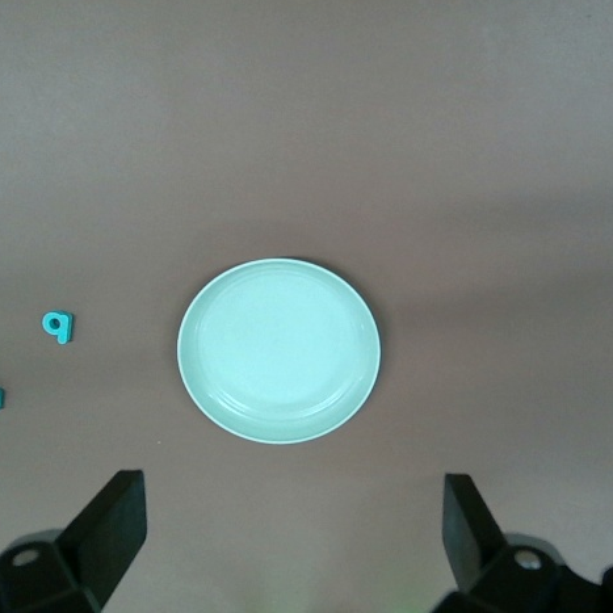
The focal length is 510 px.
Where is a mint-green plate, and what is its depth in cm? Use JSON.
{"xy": [278, 338], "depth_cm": 51.7}
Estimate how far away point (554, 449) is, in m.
0.575
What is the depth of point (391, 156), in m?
0.470
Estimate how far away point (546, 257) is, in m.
0.506
